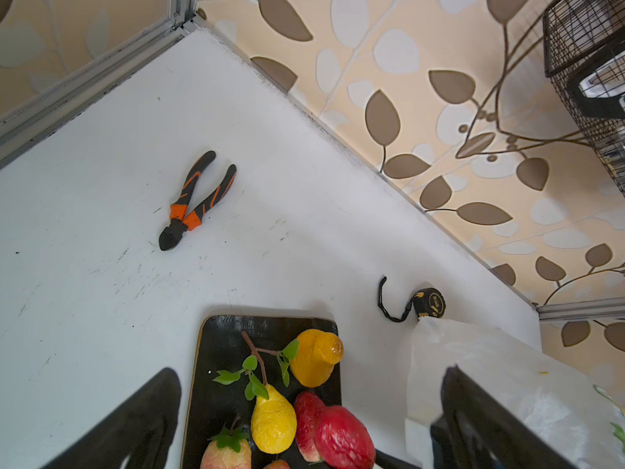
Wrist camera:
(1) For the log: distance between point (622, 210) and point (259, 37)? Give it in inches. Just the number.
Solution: 30.8
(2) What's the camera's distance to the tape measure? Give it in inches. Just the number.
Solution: 20.2
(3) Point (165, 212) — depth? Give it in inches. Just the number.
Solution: 14.1
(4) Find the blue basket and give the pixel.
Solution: Not in frame.
